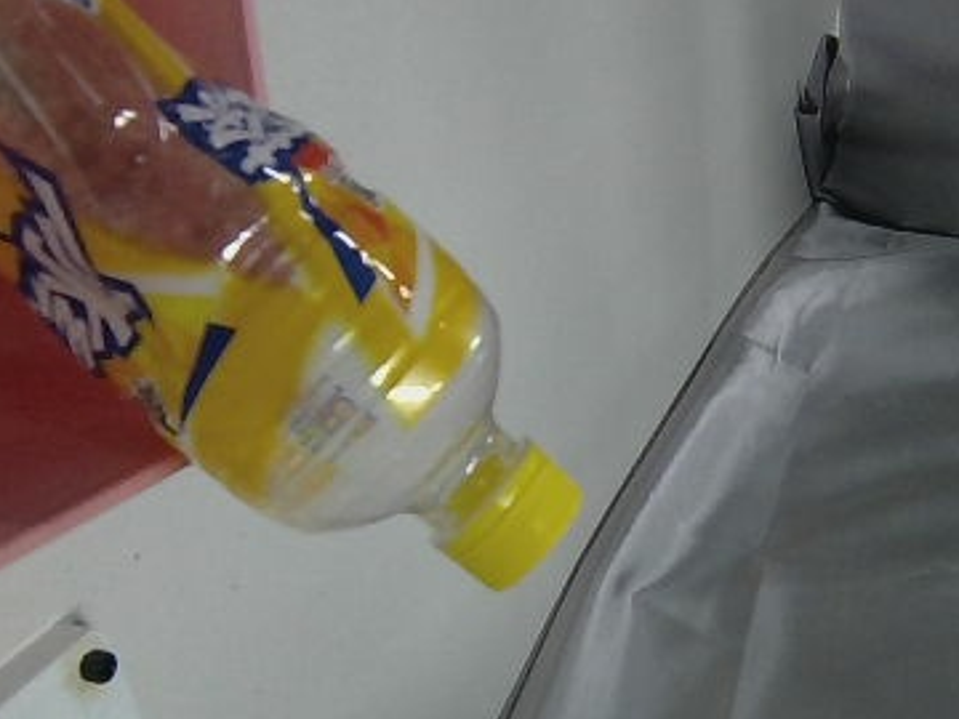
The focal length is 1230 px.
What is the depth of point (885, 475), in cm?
86.8
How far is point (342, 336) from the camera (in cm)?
23.0
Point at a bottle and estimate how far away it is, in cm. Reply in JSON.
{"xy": [182, 291], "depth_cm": 22.9}
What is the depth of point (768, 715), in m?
0.678
